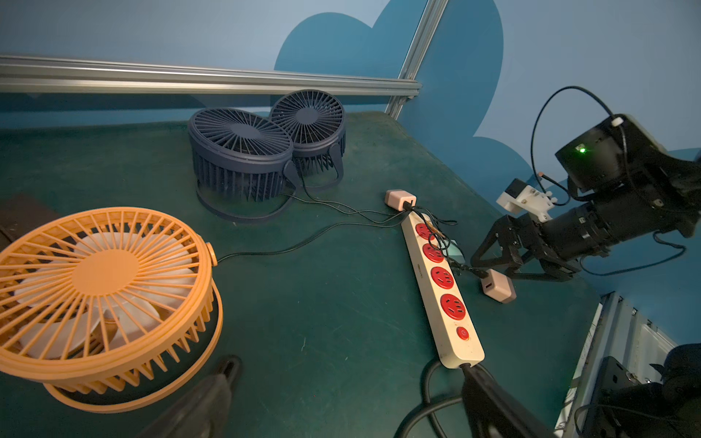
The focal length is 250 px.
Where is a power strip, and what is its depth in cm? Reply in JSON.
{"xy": [456, 339], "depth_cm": 29.7}
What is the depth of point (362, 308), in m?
0.319
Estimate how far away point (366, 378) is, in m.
0.271
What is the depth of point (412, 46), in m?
0.635
